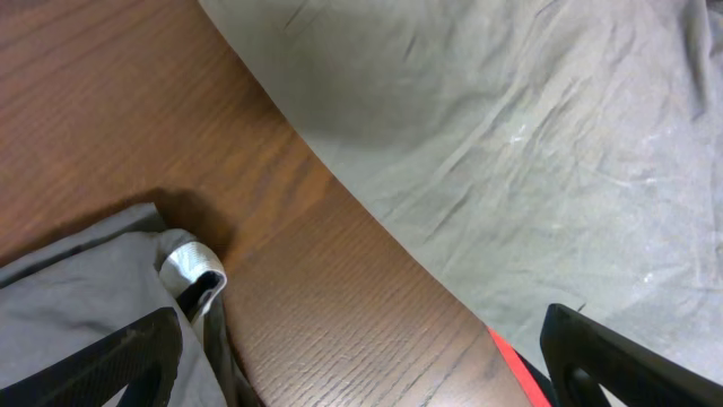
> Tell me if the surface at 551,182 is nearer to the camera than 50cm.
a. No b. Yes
b
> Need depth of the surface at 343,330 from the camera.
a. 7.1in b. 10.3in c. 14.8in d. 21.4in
b
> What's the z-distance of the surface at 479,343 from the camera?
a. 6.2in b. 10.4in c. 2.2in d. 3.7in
b
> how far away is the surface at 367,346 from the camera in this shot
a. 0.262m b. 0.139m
a
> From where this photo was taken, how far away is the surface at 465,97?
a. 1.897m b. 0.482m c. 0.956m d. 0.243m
d
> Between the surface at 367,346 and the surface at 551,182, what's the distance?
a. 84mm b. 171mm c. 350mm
b
